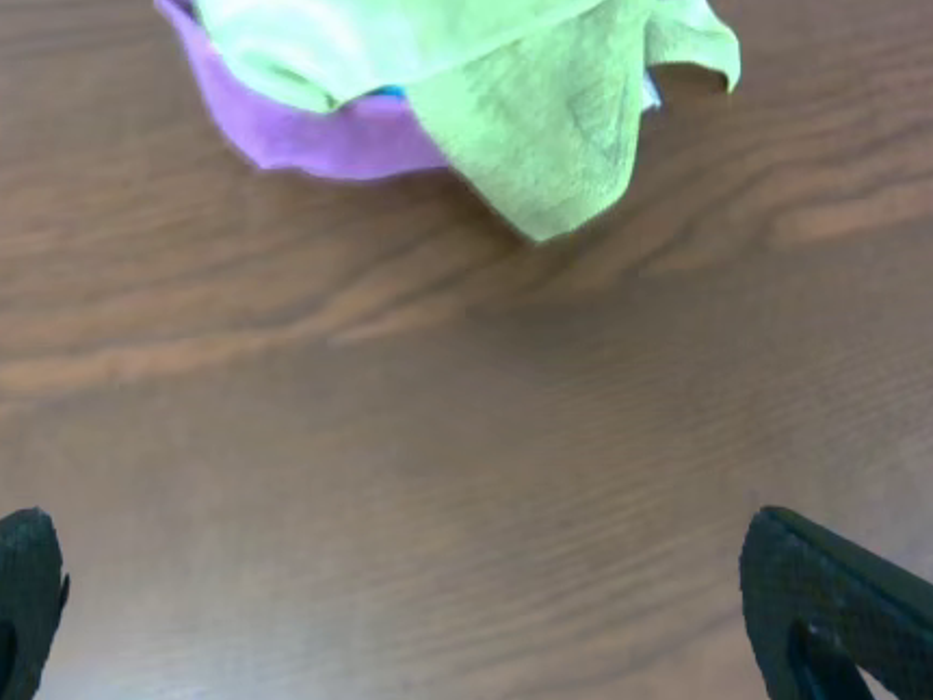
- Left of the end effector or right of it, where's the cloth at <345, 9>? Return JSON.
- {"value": "left"}
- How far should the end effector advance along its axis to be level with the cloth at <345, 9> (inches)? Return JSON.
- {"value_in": 9.3}
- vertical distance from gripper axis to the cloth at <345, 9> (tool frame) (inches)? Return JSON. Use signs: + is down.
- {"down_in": -2.5}
